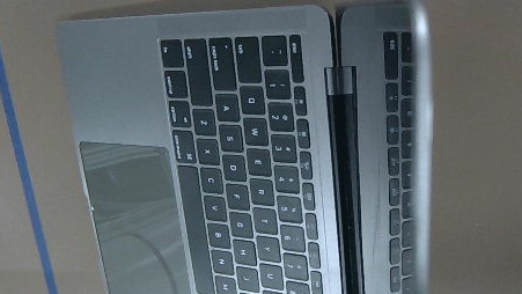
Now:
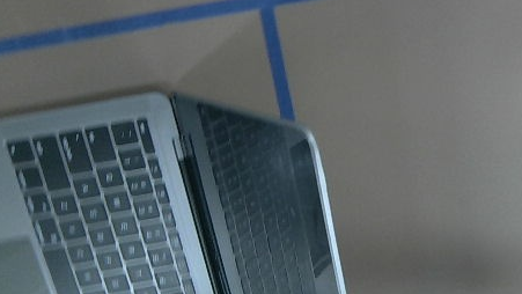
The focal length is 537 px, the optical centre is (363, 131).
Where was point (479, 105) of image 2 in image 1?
out of view
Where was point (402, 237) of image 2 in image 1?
out of view
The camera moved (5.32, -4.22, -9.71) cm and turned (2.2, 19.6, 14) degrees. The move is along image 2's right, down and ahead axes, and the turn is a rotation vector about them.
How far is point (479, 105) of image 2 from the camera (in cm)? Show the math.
Same point in image 1: out of view, so can't triangulate
Depth ≈ 39.7 cm
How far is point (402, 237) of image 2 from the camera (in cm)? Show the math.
Same point in image 1: out of view, so can't triangulate
Depth ≈ 41.9 cm
